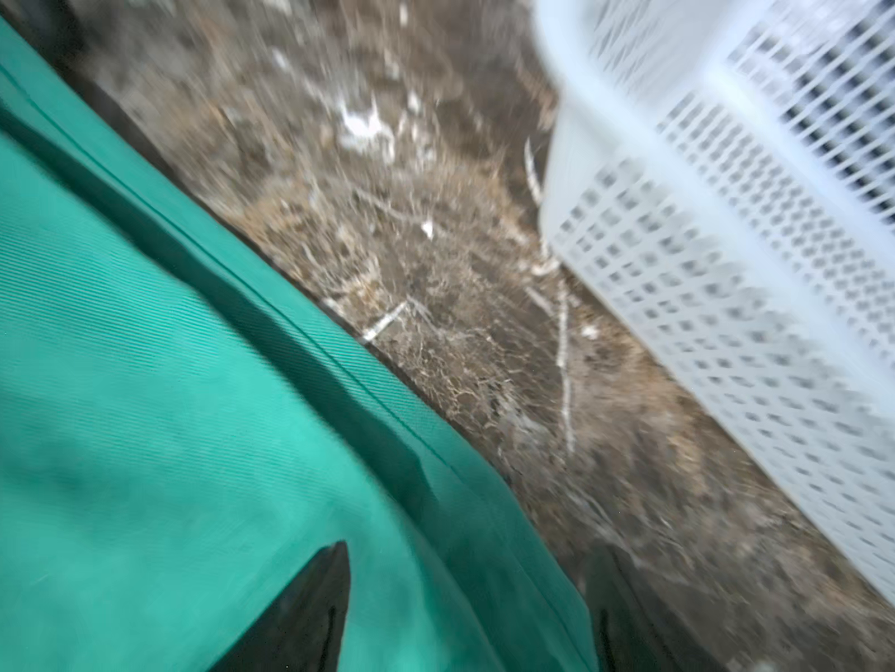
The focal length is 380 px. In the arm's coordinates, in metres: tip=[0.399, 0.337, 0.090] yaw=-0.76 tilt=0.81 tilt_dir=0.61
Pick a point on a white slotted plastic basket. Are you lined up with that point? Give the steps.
White slotted plastic basket: at (776, 192)
Going straight down, the gripper lands at: (436, 529)
Gap right in the picture ≈ 0.222 m
Gap up in the picture ≈ 0.187 m
Picture right, in the arm's axes = (cos(yaw), sin(yaw)) = (cos(-0.76), sin(-0.76)) = (0.725, -0.689)
Picture up, in the arm's axes = (-sin(yaw), cos(yaw)) = (0.689, 0.725)
Move = gap right × picture right + gap up × picture up = 0.222 × (0.725, -0.689) + 0.187 × (0.689, 0.725) = (0.290, -0.017) m
Goal = tip + move = (0.399, 0.337) + (0.290, -0.017) = (0.689, 0.320) m
Distance to move = √(0.290² + (-0.017)²) = 0.290 m
Lined up (within 0.02 m)? 0.290 ≥ 0.02, so no
